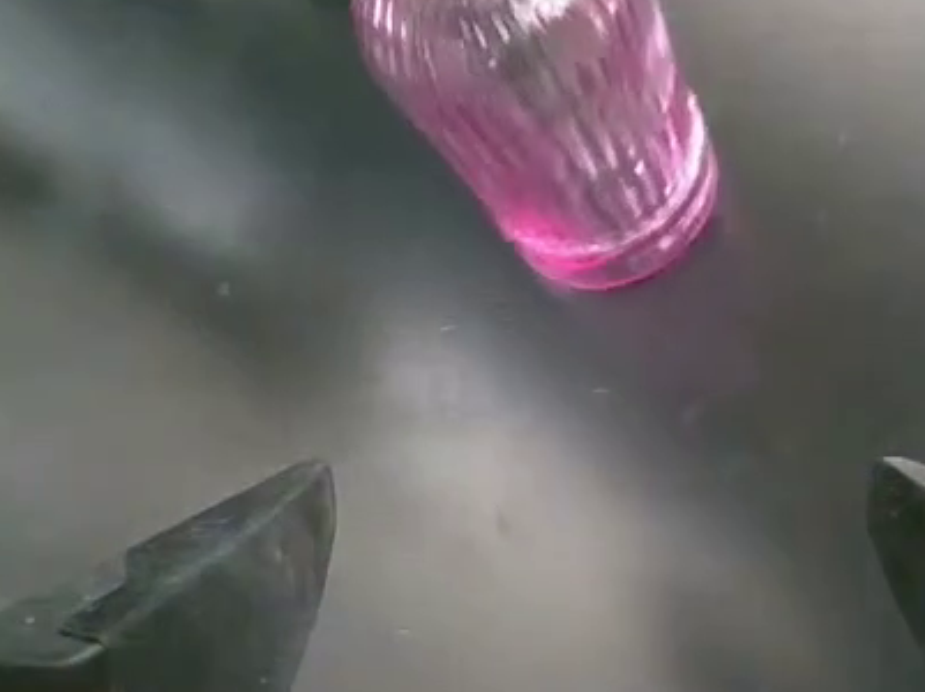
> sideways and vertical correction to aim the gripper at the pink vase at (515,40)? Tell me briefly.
Correction is 17mm to the left and 63mm up.
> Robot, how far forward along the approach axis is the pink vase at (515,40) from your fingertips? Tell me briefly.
About 61mm, forward only.
